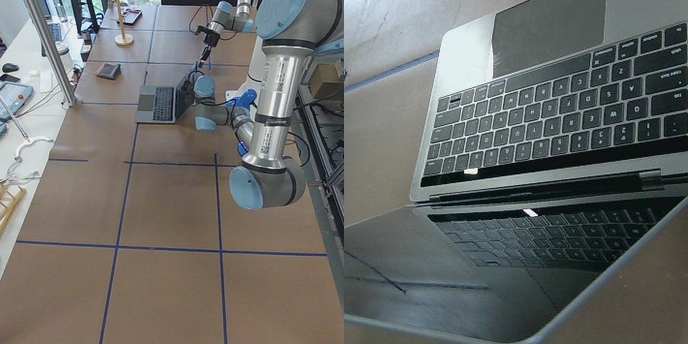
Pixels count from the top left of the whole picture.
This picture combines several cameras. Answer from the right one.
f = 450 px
### What distance separates the screen at (491, 280) from the camera (cm)?
21.6

### Pixel (482, 166) or pixel (361, 69), farther from camera?
pixel (361, 69)

### Is pixel (461, 54) nearer to the point the photo was taken from than pixel (423, 285)? Answer yes or no.
no

### Would you say pixel (585, 249) lies more than 10 centimeters from where the camera is? Answer yes or no.
yes

### Distance of pixel (412, 126) from the lens (cm)?
52.4

